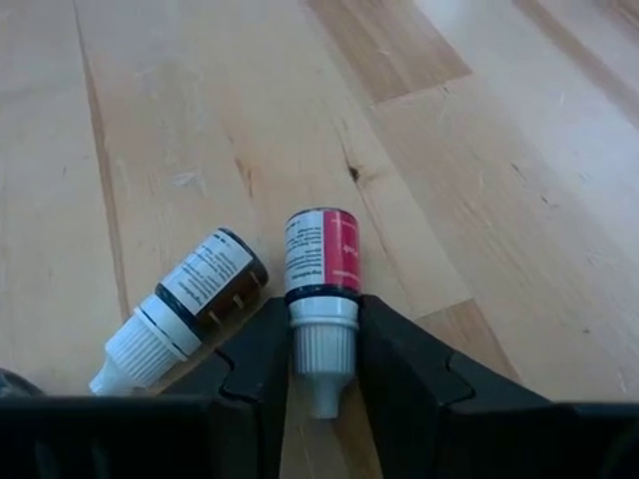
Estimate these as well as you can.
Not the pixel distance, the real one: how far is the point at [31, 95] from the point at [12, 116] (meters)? 0.012 m.
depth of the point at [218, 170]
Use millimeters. 137 mm.
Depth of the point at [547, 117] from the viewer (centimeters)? 14.6 cm.
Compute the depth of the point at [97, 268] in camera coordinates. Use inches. 4.7 in.
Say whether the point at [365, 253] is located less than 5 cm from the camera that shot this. No.
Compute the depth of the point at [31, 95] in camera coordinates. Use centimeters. 15.6 cm.
